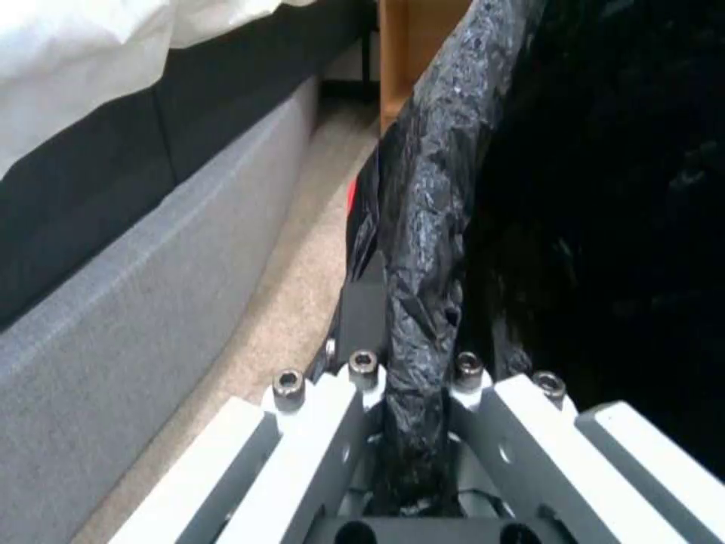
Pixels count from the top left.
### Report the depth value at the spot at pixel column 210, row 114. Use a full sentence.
Seen from the camera, the spot at pixel column 210, row 114 lies at a depth of 47.0 centimeters.

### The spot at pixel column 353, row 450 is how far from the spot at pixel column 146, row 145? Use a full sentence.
A string stretched from the spot at pixel column 146, row 145 to the spot at pixel column 353, row 450 would measure 39.2 centimeters.

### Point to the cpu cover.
I don't see any cpu cover in this image.

